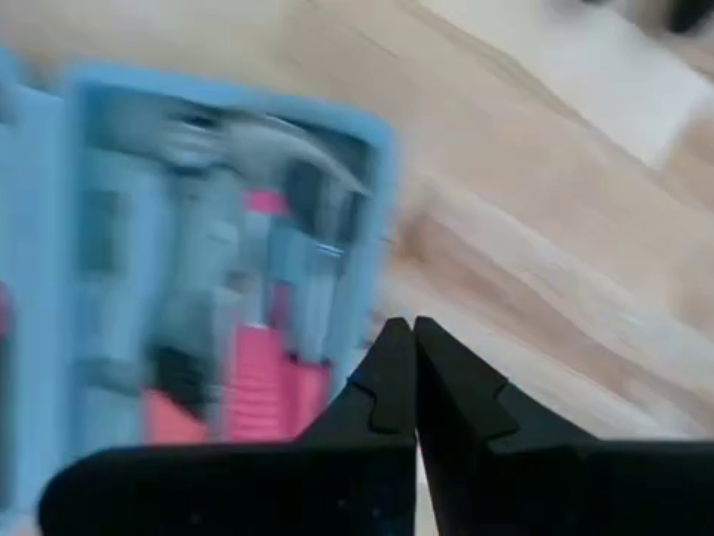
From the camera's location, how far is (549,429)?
0.062 m

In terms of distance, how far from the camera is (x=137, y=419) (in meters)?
0.203

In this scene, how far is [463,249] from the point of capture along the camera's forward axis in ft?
0.675

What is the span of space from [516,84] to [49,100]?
177 millimetres

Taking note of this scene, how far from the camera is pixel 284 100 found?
18.2 cm

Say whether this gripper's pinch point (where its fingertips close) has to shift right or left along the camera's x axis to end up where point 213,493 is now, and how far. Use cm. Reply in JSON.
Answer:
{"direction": "left", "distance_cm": 2.4}

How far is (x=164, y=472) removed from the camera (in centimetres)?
3.5

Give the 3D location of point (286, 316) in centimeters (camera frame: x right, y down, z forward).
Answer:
(-2.8, 2.0, 19.6)

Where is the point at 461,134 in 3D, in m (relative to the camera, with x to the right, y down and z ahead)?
(0.043, -0.054, 0.195)

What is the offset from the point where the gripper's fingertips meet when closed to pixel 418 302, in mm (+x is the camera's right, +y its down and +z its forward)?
(14, -4, 102)

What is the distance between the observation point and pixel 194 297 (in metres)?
0.194

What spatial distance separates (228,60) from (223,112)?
21 mm

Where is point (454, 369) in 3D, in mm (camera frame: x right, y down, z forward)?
(16, 17, 80)

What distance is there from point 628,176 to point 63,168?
225 mm

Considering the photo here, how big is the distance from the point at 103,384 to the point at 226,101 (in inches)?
4.96

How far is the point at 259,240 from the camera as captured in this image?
0.623 ft

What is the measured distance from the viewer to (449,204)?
20.1cm

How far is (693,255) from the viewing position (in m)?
0.208

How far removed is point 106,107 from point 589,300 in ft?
0.698

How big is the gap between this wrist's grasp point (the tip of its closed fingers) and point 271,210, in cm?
10.1

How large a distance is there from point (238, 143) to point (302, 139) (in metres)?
0.024

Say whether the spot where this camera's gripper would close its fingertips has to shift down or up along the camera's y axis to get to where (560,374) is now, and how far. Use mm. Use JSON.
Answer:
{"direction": "down", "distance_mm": 30}
